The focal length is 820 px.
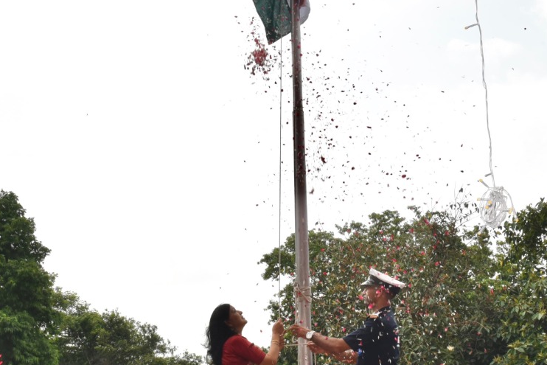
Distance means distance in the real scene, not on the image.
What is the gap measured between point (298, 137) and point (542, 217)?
27.5 ft

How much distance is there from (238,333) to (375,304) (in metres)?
0.85

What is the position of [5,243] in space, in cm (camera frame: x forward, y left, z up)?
(2049, 669, -154)

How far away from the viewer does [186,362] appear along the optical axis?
830 inches

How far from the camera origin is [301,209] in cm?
519

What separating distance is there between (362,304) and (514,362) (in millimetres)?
1609

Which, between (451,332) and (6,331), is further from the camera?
(6,331)

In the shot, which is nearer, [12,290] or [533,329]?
[533,329]

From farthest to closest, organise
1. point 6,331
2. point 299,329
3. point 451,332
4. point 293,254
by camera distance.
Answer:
point 6,331 → point 293,254 → point 451,332 → point 299,329

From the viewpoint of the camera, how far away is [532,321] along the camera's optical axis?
27.2ft

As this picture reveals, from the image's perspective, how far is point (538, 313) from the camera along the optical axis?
816 centimetres

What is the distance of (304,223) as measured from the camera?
16.9 ft

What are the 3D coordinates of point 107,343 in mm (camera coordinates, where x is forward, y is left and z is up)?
(21321, 4335, -4222)

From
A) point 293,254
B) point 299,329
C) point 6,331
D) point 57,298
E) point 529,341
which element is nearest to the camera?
point 299,329

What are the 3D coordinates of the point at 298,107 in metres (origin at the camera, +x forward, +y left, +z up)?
(5.36, -0.16, 0.49)

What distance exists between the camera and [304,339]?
482 cm

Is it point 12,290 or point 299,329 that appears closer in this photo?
point 299,329

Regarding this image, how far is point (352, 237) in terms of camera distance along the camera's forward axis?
1078 centimetres

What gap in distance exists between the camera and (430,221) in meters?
11.8

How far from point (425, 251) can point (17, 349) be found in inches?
455

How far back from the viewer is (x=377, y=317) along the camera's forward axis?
485 centimetres

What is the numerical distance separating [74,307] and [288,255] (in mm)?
14043

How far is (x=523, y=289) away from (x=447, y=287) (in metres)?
1.46
